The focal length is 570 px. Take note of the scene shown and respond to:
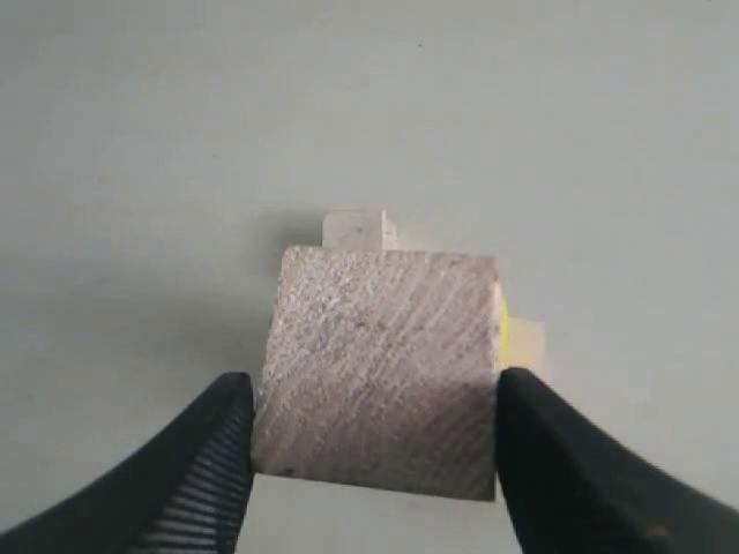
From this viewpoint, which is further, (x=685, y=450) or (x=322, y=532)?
(x=685, y=450)

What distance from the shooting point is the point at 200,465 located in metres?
0.086

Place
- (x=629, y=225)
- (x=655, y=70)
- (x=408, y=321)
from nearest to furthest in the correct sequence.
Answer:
(x=408, y=321), (x=629, y=225), (x=655, y=70)

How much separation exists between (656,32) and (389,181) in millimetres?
202

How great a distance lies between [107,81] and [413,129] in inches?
12.27

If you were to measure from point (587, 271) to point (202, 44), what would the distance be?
15.20 inches

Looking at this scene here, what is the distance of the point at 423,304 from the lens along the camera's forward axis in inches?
4.45

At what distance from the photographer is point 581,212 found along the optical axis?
1.161ft

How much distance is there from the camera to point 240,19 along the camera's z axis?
0.512 m

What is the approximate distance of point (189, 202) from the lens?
45.7 cm

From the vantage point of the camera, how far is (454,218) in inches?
14.94

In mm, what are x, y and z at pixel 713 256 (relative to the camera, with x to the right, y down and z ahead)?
(193, 1, 322)

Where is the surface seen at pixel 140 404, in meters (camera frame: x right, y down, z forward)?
(-0.161, 0.105, 0.406)

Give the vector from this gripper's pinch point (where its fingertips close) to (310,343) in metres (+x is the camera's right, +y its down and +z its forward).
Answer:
(-0.013, -0.016, -0.005)

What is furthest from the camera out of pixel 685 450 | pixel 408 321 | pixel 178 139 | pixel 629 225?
pixel 178 139

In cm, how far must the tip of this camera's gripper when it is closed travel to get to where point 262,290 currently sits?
29.7

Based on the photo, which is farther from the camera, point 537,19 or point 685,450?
point 537,19

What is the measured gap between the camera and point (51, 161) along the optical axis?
524 millimetres

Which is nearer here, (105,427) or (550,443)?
(550,443)

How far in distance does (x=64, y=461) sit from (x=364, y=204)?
0.923 feet

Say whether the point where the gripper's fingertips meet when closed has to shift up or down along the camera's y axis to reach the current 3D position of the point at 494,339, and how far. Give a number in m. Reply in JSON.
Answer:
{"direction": "up", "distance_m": 0.018}

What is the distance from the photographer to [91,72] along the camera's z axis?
55.0 centimetres

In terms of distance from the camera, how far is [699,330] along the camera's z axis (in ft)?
1.020

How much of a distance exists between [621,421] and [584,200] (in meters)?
0.133

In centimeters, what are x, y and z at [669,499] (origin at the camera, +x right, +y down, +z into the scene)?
(3.7, 3.0, 7.0)

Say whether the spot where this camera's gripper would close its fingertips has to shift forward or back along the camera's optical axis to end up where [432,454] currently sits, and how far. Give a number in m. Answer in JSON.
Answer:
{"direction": "back", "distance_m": 0.037}

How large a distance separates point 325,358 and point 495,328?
0.112ft
